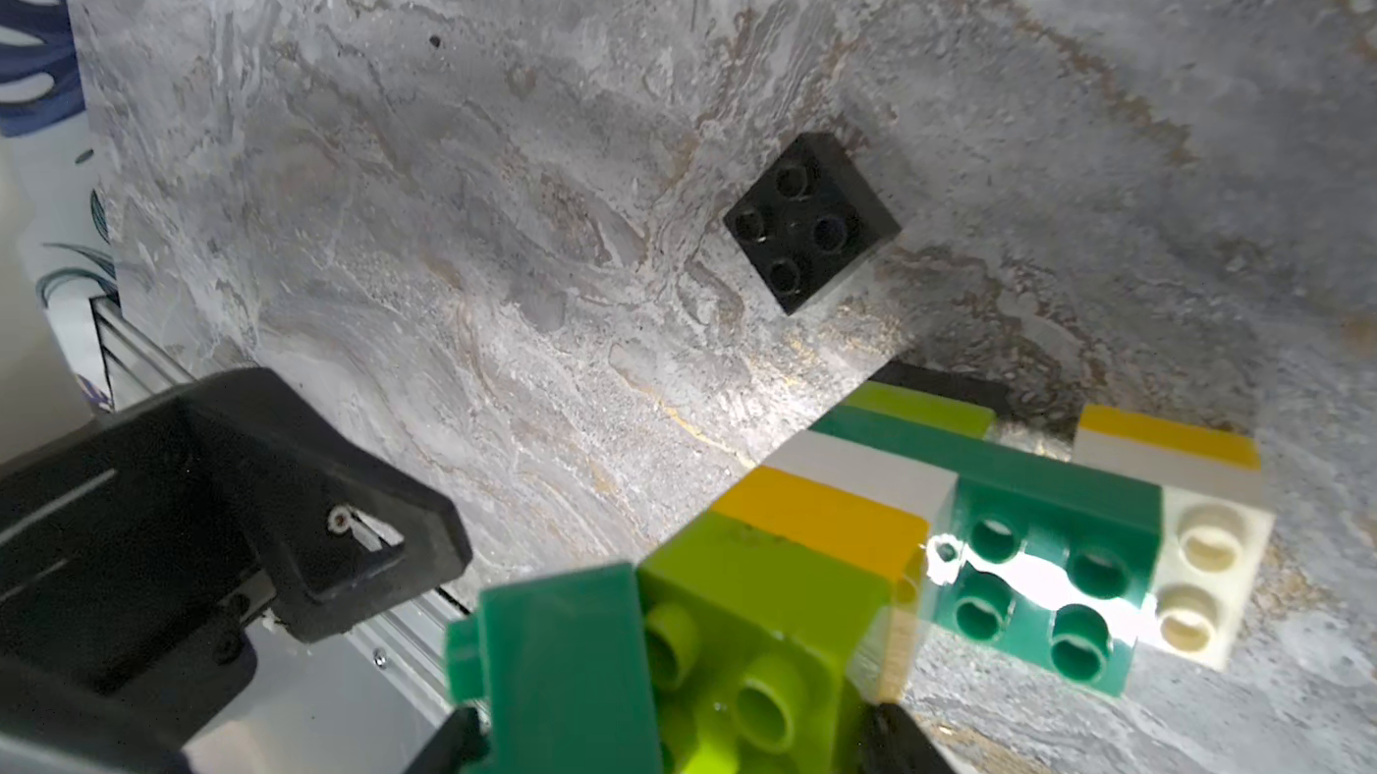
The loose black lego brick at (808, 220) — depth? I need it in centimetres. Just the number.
16.8
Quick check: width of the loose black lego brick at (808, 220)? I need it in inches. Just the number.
1.4
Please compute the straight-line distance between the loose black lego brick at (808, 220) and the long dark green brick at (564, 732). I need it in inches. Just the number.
5.0
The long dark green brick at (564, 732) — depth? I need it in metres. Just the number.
0.077
